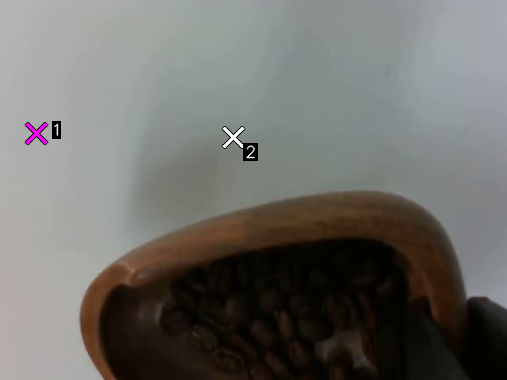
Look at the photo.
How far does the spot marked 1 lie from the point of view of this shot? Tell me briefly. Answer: Estimated at 20.1 centimetres.
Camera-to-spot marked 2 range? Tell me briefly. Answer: It's about 20.0 centimetres away.
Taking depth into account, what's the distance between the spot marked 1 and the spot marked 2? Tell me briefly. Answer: ~8.1 centimetres
